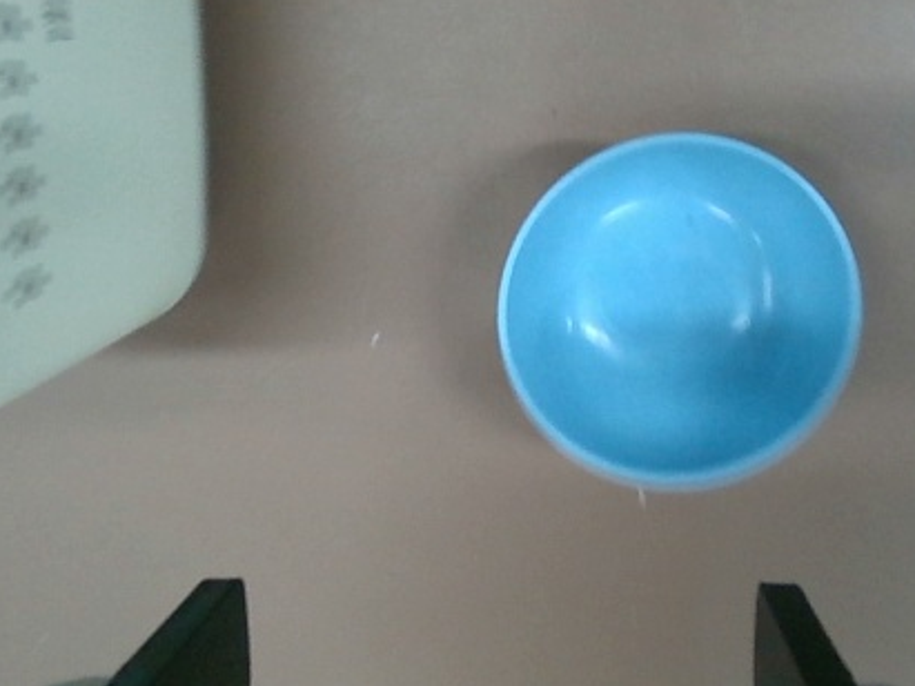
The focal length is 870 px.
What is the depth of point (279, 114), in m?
0.346
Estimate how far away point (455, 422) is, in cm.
37.6
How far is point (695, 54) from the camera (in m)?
0.344
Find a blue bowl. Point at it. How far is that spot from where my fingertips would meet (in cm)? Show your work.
Where the fingertips would meet: at (500, 634), depth ≈ 16.4 cm
Blue bowl: at (684, 304), depth ≈ 34.8 cm
Forward = object depth - fingertip depth = 34.8 - 16.4 = 18.4 cm
Right of the fingertips ≈ 6.3 cm
Down from the fingertips ≈ -6.4 cm
Distance = √(forward² + right² + down²) = √(18.4² + 6.3² + (-6.4)²) = 20.5 cm
